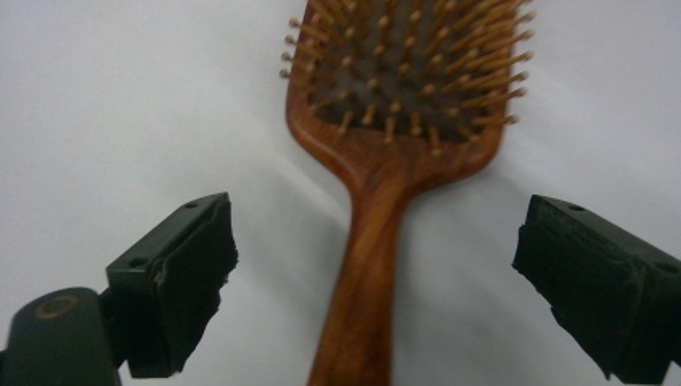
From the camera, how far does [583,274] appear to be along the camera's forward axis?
0.238 ft

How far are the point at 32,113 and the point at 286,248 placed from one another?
0.404ft

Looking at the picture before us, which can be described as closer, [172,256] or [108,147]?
[172,256]

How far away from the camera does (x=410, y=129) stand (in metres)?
0.120

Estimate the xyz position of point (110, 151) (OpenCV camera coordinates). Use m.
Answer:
(-0.095, -0.017, 0.143)

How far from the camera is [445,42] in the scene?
12.3 cm

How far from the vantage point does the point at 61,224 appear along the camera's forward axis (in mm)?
138

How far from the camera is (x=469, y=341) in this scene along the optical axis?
12.7 cm

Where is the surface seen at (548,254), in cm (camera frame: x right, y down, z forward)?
(5.0, 1.5, 8.3)

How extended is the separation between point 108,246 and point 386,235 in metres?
0.108

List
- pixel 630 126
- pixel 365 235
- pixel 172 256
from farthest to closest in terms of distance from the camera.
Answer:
pixel 630 126 → pixel 365 235 → pixel 172 256

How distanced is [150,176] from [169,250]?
0.089m

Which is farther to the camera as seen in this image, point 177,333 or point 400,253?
point 400,253

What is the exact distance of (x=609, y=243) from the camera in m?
0.067

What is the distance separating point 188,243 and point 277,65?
0.100 metres

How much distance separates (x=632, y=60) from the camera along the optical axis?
0.144 meters

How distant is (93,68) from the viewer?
0.150 meters
